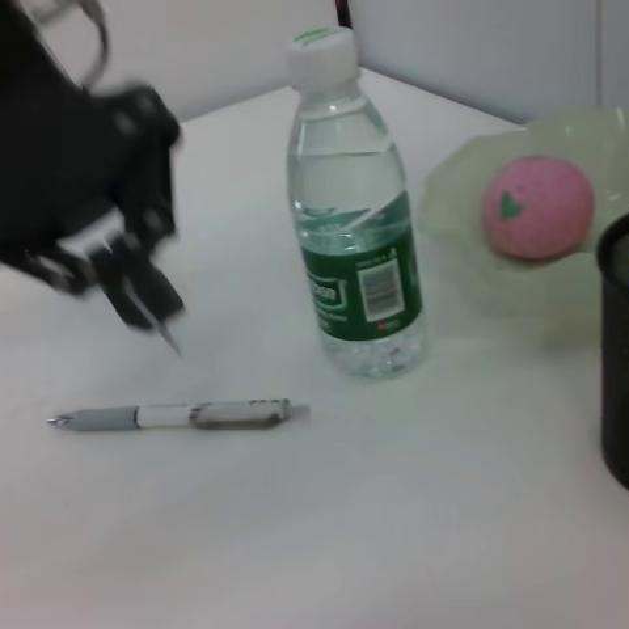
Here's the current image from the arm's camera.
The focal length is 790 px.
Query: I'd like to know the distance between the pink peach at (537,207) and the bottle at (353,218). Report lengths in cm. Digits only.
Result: 14.7
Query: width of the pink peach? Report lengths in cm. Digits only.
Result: 6.5
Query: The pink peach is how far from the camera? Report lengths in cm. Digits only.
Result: 47.3
